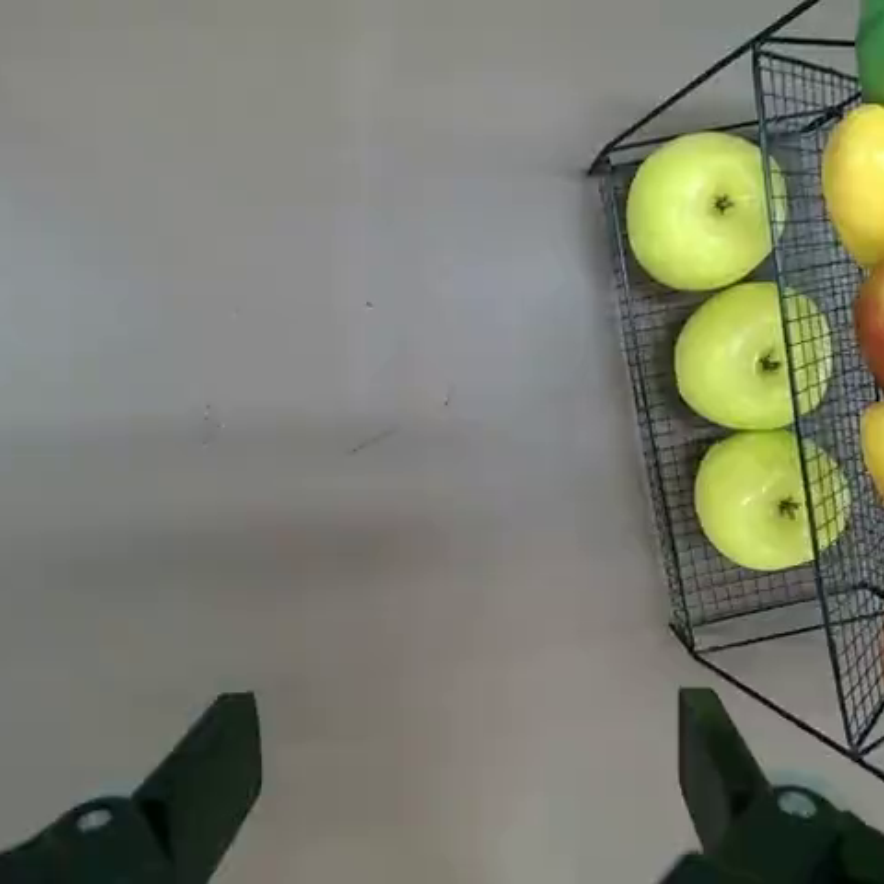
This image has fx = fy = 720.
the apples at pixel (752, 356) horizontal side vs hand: right
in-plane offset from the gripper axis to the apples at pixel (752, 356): 0.18 meters to the right; 0.08 meters up
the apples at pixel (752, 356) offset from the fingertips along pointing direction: 0.36 meters
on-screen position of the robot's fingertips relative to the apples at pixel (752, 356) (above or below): below
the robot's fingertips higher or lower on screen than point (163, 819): higher
